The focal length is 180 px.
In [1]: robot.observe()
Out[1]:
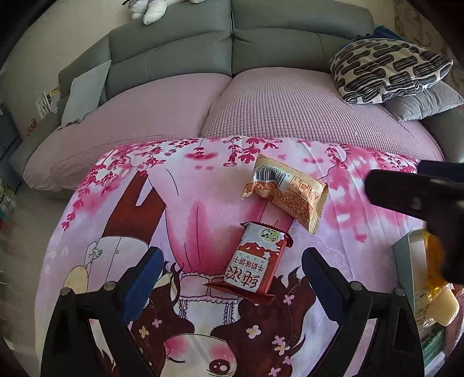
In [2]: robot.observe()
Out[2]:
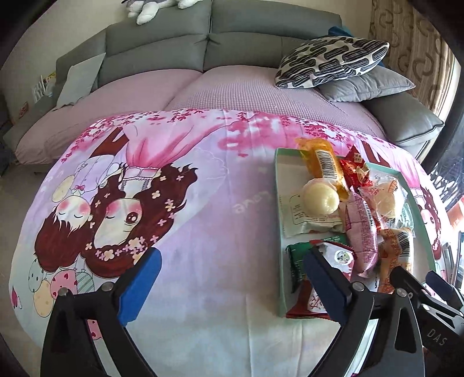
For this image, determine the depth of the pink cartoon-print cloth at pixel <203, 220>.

~22 cm

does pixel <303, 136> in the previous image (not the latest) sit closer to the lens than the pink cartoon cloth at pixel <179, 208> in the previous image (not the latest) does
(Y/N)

N

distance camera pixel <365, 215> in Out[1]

~18 cm

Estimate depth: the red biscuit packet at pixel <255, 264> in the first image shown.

~15 cm

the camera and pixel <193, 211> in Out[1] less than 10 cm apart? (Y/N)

N

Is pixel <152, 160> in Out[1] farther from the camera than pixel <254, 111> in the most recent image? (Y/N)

N

